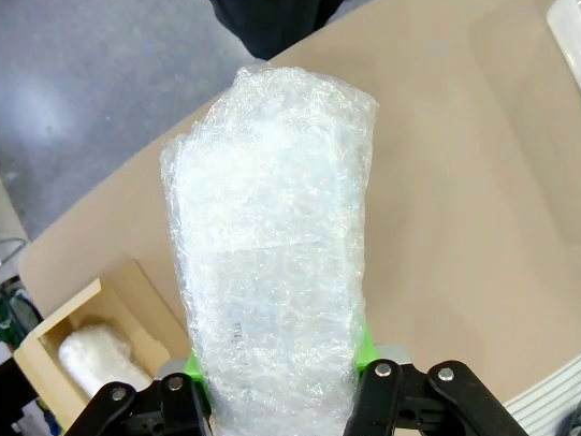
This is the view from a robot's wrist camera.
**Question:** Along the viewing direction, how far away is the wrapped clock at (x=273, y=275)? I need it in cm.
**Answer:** 10.7 centimetres

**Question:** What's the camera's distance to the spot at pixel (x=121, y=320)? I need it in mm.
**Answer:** 542 millimetres

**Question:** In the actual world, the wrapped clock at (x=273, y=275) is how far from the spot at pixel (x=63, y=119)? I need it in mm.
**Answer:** 1740 millimetres

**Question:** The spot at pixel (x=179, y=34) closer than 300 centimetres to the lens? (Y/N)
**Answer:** Y

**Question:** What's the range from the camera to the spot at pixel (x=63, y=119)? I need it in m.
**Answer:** 1.471 metres

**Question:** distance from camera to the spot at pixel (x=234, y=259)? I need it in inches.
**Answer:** 4.2 inches

